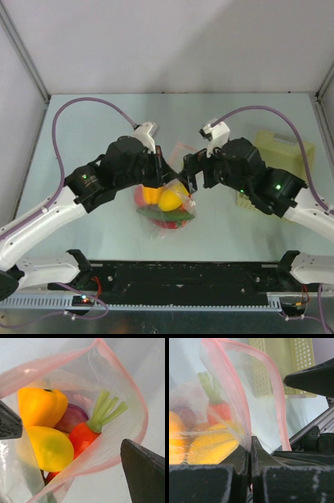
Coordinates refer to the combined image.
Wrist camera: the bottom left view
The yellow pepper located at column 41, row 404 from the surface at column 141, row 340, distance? About 281 mm apart.
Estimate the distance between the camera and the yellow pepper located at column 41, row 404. Roughly 292 mm.
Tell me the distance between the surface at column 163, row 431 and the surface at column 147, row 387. Around 91 mm, point to point.
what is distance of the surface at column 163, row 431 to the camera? About 402 mm.
